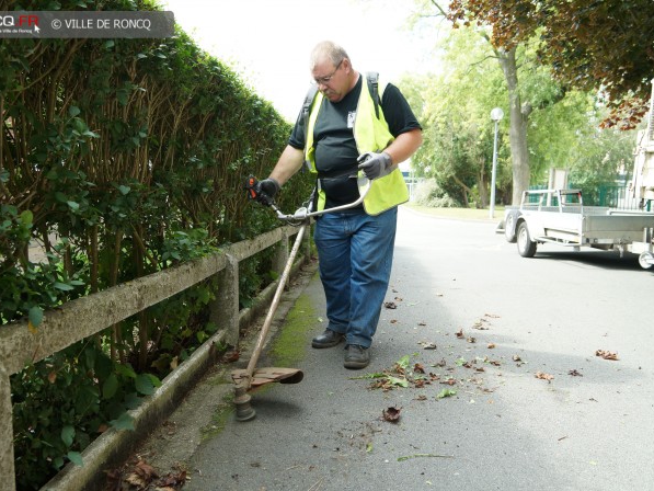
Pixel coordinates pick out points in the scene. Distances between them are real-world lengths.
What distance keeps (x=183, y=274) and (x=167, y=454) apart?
0.98 m

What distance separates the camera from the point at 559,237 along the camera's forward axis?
11383mm

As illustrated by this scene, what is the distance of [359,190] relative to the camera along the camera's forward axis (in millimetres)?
4199

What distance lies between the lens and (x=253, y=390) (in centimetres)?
345

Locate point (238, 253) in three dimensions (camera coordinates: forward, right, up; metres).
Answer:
(4.60, -0.68, -0.06)

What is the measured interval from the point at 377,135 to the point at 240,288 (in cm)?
180

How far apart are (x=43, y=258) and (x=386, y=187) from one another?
2666 mm

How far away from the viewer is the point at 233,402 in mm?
3292

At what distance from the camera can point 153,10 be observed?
8.89ft

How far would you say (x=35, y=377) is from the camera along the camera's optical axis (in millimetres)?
2136

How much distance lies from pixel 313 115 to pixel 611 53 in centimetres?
865

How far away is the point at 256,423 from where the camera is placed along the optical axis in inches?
126

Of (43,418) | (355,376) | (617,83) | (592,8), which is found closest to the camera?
(43,418)

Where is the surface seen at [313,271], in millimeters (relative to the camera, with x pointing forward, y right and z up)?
(8725, -193, -375)

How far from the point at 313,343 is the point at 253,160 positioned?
5.48ft

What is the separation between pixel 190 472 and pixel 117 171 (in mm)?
1414

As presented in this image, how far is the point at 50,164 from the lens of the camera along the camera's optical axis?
2141mm

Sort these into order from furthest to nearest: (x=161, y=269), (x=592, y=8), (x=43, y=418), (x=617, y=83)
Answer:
1. (x=617, y=83)
2. (x=592, y=8)
3. (x=161, y=269)
4. (x=43, y=418)

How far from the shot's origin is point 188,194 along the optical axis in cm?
394

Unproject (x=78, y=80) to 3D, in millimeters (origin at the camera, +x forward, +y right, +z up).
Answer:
(2372, -996, 660)

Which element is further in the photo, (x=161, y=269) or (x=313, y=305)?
(x=313, y=305)

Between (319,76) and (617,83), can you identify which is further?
(617,83)

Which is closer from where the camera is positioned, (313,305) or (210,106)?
(210,106)
